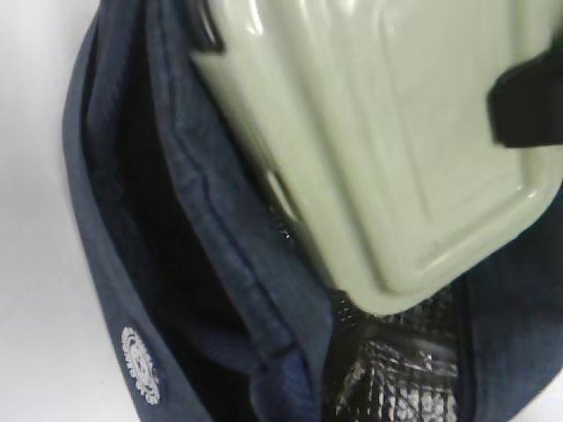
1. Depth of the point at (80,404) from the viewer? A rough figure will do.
Depth: 23 cm.
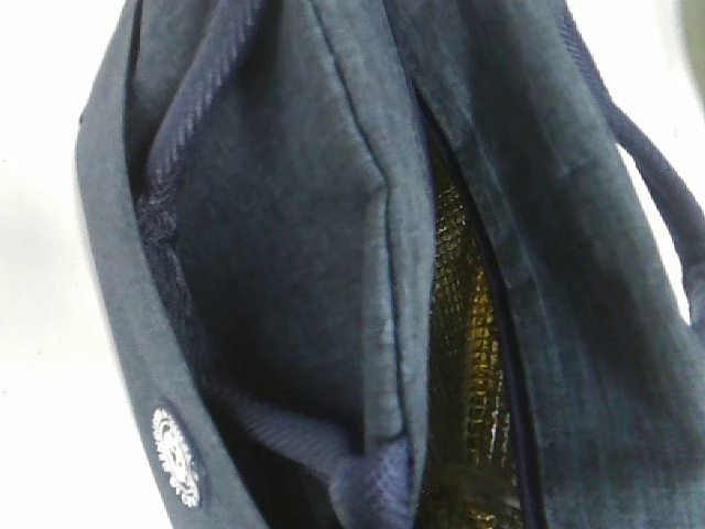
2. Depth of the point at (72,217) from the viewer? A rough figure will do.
Depth: 26 cm.
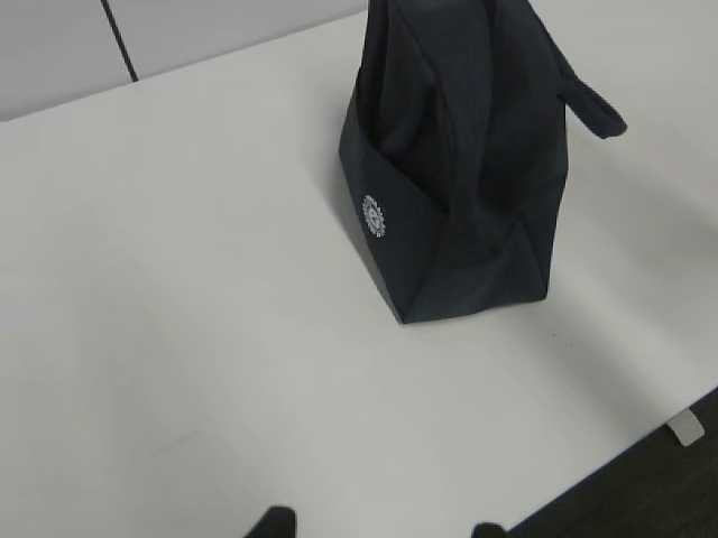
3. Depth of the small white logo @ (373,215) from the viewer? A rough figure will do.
Depth: 42 cm.
